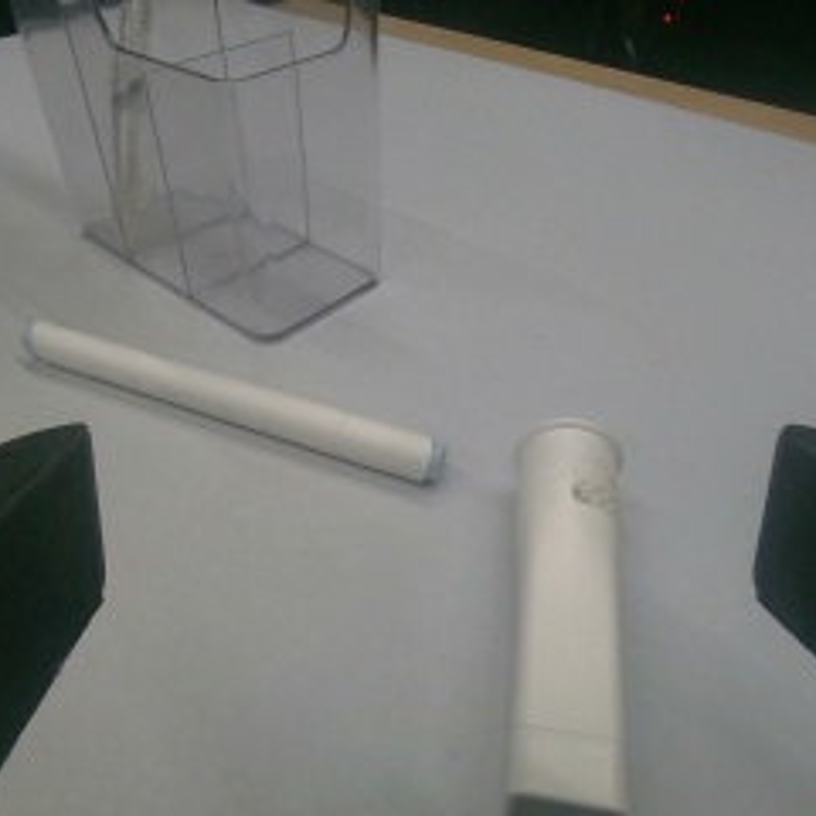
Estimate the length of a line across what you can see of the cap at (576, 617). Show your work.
True size ~ 1.9 cm
Edges: (518, 617), (617, 617)
Size in the image = 617 - 518 = 99 px
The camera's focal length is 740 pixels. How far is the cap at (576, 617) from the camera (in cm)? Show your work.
Depth = focal length * true size / size in the image = 740 * 1.9 / 99 = 14.2 cm
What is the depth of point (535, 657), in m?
0.14
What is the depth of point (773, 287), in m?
0.27
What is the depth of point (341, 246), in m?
0.26
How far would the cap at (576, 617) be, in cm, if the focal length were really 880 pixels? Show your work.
Depth = focal length * true size / size in the image = 880 * 1.9 / 99 = 16.9 cm
